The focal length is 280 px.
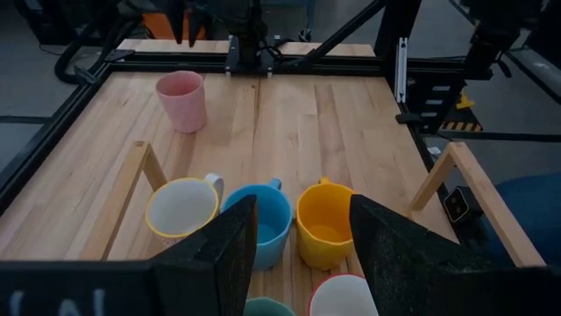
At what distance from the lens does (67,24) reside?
8.442 ft

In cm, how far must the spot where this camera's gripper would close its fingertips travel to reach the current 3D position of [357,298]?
21.1

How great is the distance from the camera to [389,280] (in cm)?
7.6

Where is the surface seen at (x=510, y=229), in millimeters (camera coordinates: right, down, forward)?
(214, 65, 263)

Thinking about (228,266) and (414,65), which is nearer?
(228,266)

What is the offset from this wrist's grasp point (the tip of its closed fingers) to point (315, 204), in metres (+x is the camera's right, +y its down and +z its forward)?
(0.036, 0.043, 0.289)

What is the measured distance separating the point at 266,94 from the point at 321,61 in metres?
0.201

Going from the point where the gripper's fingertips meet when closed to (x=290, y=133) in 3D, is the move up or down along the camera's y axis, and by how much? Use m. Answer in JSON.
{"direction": "up", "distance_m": 0.075}

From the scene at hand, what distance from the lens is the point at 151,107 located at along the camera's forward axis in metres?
0.644

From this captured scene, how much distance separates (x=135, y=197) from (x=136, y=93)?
0.321 metres

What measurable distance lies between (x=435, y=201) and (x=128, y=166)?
47.2 cm

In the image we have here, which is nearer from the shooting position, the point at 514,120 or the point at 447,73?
the point at 447,73

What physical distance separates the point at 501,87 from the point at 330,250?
2819 mm

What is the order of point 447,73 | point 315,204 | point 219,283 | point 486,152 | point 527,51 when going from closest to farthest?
point 219,283 < point 315,204 < point 447,73 < point 486,152 < point 527,51

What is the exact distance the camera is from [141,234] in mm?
428

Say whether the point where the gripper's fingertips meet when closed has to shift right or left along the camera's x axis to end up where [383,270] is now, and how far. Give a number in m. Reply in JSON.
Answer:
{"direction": "right", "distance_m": 0.019}

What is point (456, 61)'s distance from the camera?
30.89 inches

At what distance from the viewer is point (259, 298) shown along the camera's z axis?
0.923 ft

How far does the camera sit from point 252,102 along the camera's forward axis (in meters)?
0.671

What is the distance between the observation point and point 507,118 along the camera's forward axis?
2.069m

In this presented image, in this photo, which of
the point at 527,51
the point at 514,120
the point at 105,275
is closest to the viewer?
the point at 105,275

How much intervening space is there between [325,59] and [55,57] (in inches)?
111.92

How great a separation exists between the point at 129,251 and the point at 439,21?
370.0cm

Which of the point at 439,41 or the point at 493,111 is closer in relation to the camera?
the point at 493,111

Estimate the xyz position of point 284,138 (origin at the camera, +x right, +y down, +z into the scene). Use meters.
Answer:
(0.004, -0.046, 0.588)

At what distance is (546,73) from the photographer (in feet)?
8.497

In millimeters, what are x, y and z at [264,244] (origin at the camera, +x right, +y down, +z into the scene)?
(-20, 94, 317)
